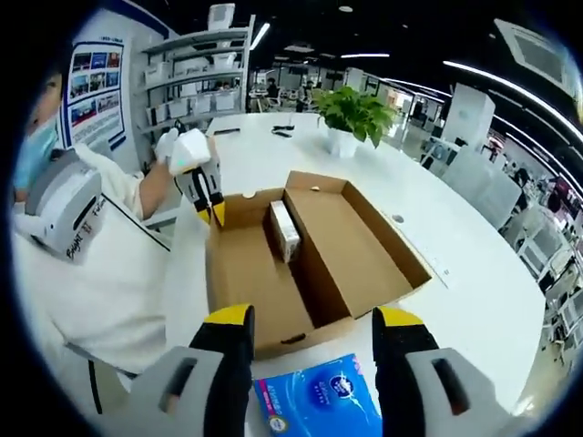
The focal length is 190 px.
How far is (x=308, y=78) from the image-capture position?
4568mm

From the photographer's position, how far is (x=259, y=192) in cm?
38.7

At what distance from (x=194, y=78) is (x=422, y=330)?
2.970 m

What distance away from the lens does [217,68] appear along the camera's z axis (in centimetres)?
162.3

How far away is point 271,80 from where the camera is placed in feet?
14.172

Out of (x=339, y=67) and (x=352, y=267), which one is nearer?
(x=352, y=267)

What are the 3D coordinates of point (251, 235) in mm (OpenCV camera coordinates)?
(-122, 30, 414)

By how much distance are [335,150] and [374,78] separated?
5835 millimetres

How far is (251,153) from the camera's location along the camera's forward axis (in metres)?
0.779

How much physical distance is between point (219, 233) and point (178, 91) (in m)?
4.147

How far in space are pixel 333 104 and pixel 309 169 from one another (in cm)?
30.2

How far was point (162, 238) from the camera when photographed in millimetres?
381

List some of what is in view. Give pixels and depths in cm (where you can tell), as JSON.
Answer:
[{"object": "potted plant", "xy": [356, 111], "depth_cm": 66.6}, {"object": "brown shoe box", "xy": [346, 259], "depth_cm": 28.9}, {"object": "blue soft tissue pack", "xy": [319, 404]}, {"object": "table", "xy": [455, 238], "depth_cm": 49.9}]

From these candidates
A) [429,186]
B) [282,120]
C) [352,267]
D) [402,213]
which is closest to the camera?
[352,267]

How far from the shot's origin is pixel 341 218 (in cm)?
37.9

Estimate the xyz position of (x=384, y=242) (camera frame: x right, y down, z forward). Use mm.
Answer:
(150, 40, 350)

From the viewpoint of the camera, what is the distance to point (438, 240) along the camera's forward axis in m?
0.479

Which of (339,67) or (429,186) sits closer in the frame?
(429,186)
